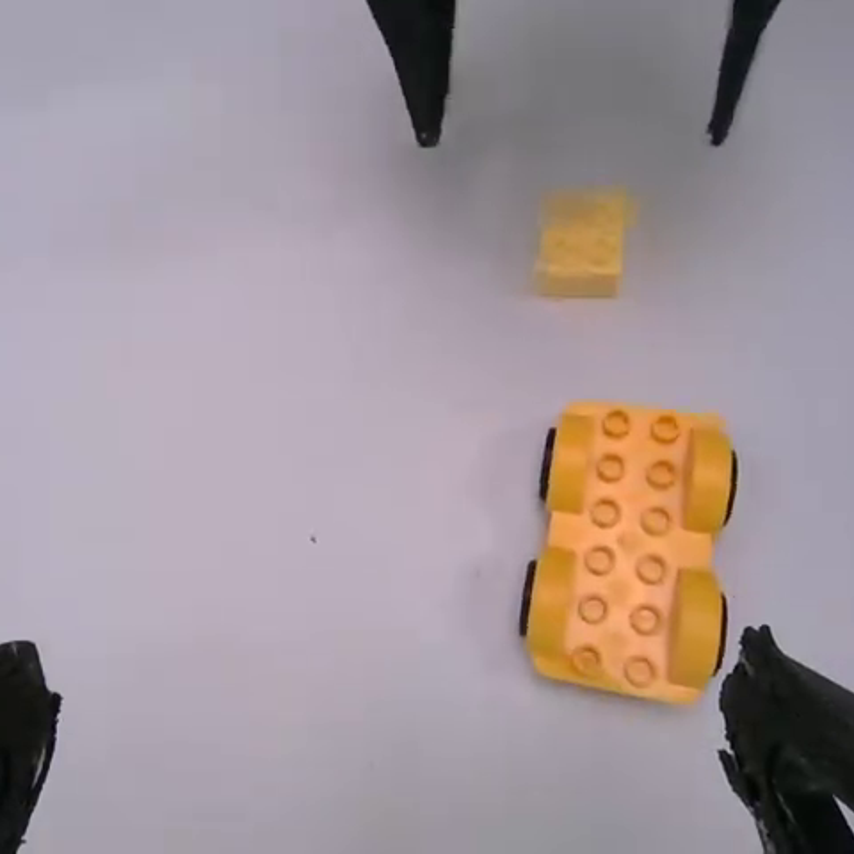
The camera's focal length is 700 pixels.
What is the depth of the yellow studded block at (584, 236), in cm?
28.7
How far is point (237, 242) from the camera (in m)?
0.330
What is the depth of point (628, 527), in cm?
22.5
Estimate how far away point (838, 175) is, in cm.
27.1
